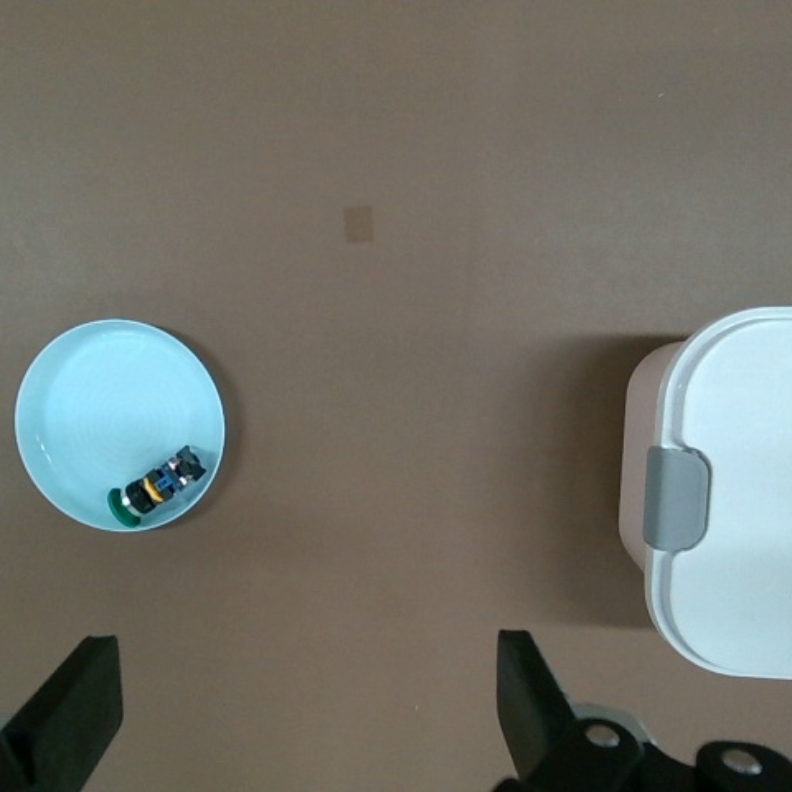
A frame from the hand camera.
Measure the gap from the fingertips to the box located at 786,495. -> 35.3 centimeters
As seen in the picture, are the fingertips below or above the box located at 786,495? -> below
